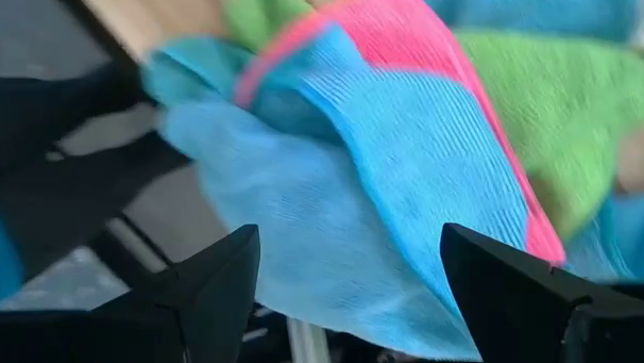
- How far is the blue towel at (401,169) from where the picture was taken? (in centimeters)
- 13.7 cm
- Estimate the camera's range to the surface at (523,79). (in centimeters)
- 14.7 cm
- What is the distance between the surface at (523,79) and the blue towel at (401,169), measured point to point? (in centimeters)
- 6.9 cm
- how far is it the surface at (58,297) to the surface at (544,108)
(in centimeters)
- 174.5 cm
